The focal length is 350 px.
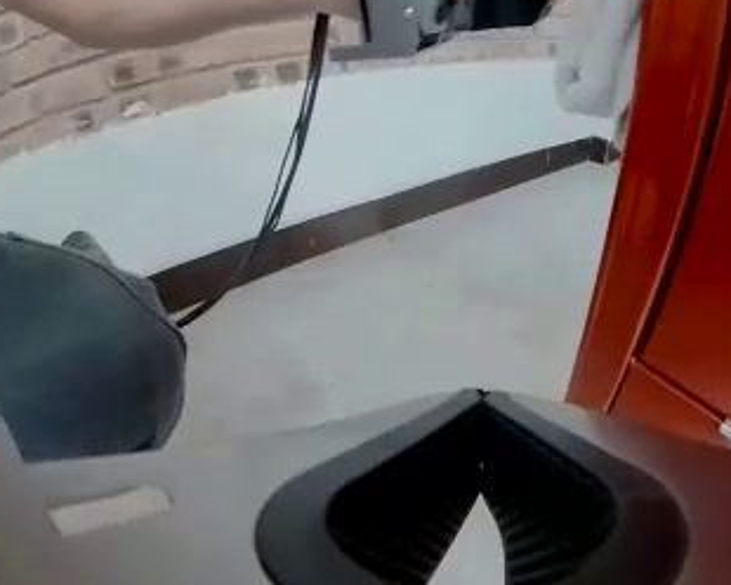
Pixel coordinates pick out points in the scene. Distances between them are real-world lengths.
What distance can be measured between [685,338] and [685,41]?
0.317 feet

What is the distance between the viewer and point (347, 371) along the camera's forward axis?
55.4 centimetres

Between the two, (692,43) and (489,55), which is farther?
(489,55)

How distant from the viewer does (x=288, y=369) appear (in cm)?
57.9

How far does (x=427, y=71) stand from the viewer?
2.250 ft

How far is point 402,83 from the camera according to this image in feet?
2.240

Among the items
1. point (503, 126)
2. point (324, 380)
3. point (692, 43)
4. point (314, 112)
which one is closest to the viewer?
point (692, 43)

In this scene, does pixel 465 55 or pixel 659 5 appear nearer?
pixel 659 5

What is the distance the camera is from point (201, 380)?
593 mm

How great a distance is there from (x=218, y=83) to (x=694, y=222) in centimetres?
72.3

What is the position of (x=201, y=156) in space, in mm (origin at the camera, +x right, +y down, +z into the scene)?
(-307, -228, 632)

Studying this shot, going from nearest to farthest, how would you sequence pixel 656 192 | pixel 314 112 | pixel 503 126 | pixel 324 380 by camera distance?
pixel 656 192
pixel 324 380
pixel 314 112
pixel 503 126

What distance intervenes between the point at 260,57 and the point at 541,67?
2.342 ft

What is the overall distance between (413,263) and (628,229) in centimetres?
62.8

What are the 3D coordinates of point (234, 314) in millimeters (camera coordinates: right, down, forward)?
(-244, 45, 700)

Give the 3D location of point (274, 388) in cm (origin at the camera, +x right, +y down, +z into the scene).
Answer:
(-13.6, 14.1, 55.8)

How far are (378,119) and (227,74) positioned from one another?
306mm

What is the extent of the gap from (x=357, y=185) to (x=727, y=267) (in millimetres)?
730

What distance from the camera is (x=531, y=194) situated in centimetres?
85.1

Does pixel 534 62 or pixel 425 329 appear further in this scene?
pixel 534 62

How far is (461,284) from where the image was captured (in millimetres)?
646

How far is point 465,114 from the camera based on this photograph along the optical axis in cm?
75.6

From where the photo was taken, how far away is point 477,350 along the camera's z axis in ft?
1.734
